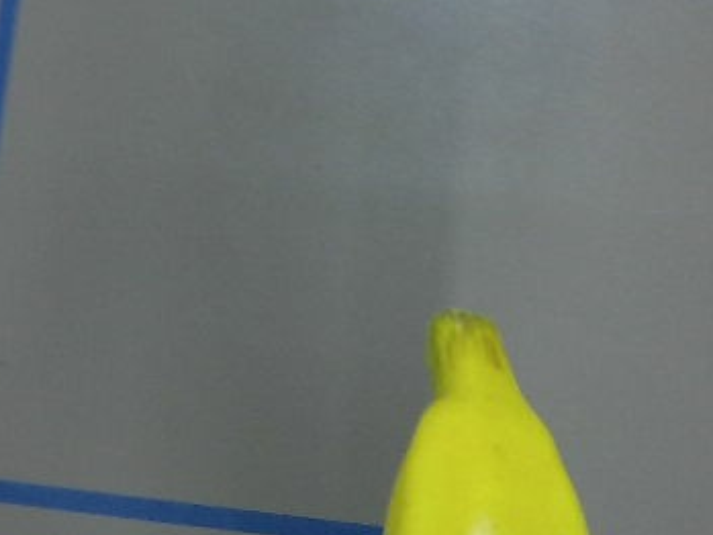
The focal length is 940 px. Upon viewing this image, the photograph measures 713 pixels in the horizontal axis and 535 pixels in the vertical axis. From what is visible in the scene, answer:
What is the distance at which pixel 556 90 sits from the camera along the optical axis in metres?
0.439

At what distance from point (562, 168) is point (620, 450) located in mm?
132

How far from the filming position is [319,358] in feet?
1.419

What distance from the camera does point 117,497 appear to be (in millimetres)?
430

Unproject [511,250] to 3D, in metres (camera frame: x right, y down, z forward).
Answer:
(0.072, -0.008, 0.433)

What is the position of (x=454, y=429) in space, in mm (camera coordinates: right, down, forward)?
(16, 26, 153)

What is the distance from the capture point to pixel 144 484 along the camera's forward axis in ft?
1.412

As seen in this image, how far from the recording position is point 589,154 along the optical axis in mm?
436

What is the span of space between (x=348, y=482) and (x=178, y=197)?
0.153 meters

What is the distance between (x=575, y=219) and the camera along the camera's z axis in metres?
0.433

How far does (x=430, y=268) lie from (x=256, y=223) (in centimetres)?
8.3

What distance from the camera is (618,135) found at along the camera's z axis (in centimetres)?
43.6

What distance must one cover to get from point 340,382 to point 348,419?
0.056 feet

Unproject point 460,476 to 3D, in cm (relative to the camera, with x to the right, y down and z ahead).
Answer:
(1.6, 3.2, 14.5)

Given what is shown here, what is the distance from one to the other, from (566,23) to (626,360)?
16.0 cm

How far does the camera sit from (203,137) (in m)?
0.444

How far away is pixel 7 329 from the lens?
0.439m

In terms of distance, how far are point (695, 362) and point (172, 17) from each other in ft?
0.957
